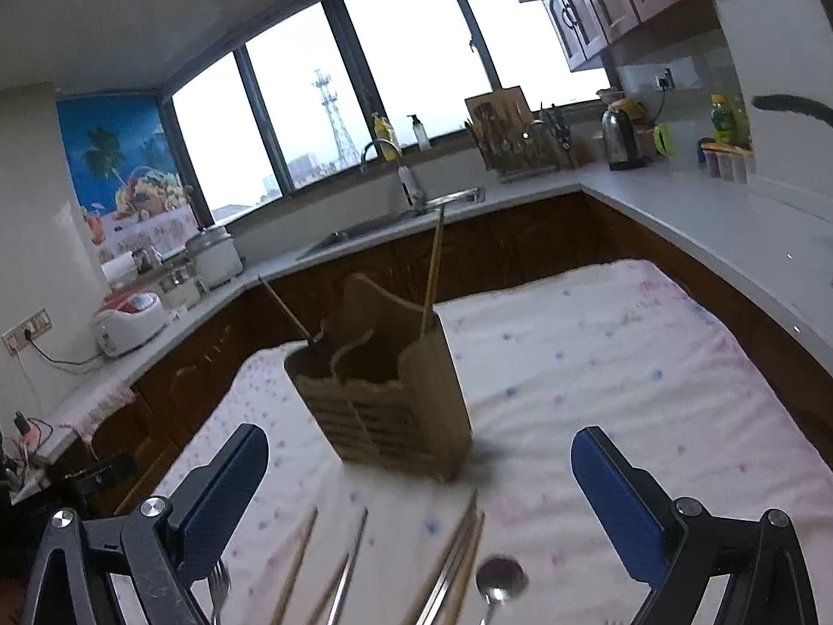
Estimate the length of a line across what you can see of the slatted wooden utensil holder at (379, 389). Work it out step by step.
Physical size ≈ 17.4 cm
Edge pixels: (310, 344), (470, 430)
Apparent size = √((470 - 310)² + (430 - 344)²) = 182 px
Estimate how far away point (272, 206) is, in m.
1.87
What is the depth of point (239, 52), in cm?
157.7
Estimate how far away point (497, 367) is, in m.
0.44
